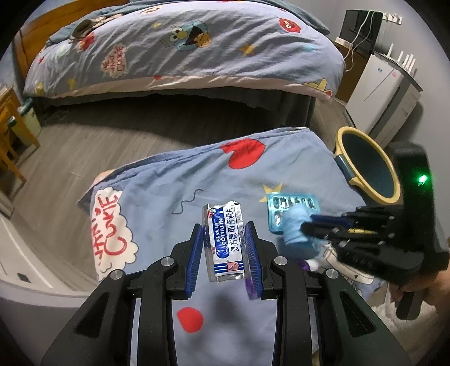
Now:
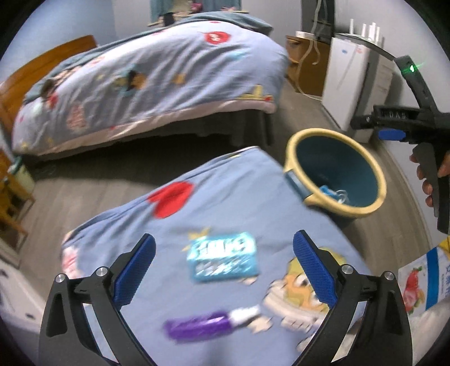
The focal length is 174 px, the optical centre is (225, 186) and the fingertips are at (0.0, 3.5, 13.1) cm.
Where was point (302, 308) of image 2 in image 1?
[353, 268]
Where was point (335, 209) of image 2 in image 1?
[370, 192]
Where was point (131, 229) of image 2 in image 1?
[203, 173]
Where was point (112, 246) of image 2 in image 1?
[177, 189]
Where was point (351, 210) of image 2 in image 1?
[380, 196]
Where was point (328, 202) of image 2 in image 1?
[366, 186]
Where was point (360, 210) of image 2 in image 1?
[385, 198]
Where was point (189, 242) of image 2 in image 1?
[265, 194]
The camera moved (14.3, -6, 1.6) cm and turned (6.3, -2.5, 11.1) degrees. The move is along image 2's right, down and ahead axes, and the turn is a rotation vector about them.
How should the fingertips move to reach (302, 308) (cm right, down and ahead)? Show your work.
Same point in image 1: (353, 268)
Lens distortion: too large to triangulate
Estimated depth ≈ 18.5 cm
Right of the camera ≈ 11.1 cm
Down from the camera ≈ 17.7 cm
From the fingertips = (right, down, depth) − fingertips = (11.1, 17.7, 18.5) − (0.0, 3.5, 13.1) = (11.1, 14.2, 5.4) cm
Between the fingers? no
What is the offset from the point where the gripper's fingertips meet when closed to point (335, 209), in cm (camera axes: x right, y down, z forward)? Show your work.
Same point in image 1: (370, 192)
Lens distortion: too large to triangulate
Estimated depth ≈ 25.4 cm
Right of the camera ≈ 19.1 cm
Down from the camera ≈ 4.0 cm
From the fingertips = (right, down, depth) − fingertips = (19.1, 4.0, 25.4) − (0.0, 3.5, 13.1) = (19.1, 0.5, 12.3) cm
Between the fingers? no
